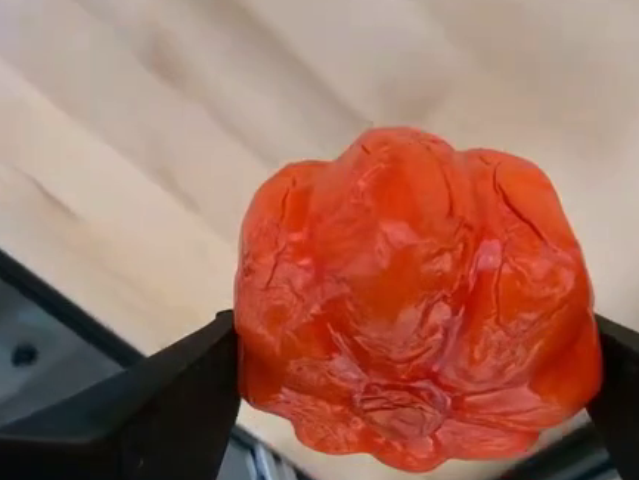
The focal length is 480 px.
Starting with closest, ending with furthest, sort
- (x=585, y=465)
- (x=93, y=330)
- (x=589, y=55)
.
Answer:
(x=589, y=55) < (x=585, y=465) < (x=93, y=330)

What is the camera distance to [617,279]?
19.2 cm

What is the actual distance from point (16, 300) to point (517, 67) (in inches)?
11.72

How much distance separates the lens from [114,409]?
6.5cm

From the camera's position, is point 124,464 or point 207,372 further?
point 207,372

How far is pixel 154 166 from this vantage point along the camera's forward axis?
0.772ft

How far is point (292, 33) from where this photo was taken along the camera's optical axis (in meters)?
0.192

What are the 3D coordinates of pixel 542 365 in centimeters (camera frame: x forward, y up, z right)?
(7.8, -2.2, 3.8)

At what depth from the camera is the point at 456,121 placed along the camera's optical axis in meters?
0.187

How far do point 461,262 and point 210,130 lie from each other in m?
0.169

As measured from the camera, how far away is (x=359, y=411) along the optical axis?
0.289ft

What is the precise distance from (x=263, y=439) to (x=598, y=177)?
0.770 feet

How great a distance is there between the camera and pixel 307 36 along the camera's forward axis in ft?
0.626

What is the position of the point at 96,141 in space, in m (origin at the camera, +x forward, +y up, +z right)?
(0.239, 0.047, -0.104)

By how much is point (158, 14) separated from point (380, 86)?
0.315ft

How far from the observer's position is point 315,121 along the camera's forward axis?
0.204 meters

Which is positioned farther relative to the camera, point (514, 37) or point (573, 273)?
point (514, 37)

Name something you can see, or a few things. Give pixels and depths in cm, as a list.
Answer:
- red-orange pepper (410, 296): 7.6 cm
